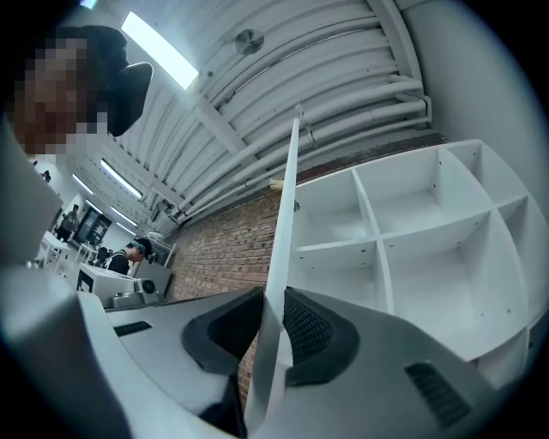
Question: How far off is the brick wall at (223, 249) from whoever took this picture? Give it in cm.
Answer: Around 121.5 cm.

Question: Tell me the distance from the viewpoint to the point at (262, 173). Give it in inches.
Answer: Around 53.8 in.

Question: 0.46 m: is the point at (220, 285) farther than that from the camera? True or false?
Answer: True.

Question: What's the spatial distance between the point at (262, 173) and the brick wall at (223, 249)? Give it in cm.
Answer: Around 90.6 cm.

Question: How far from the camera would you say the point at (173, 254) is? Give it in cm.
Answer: Around 213.7 cm.

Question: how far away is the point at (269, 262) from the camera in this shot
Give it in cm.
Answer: Around 83.1 cm.

